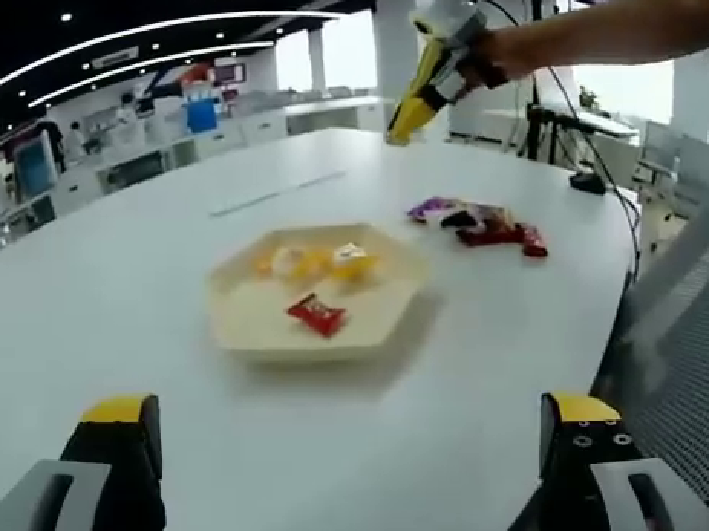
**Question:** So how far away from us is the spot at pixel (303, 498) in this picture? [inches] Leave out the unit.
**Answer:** 6.0

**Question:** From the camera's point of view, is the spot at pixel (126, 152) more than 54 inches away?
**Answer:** Yes.

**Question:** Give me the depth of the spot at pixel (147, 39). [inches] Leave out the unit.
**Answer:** 152.7

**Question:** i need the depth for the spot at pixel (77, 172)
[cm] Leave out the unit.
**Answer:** 168.4

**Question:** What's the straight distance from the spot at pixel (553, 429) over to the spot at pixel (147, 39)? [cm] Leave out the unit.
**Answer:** 680.3

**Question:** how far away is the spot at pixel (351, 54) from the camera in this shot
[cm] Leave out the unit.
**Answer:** 488.0

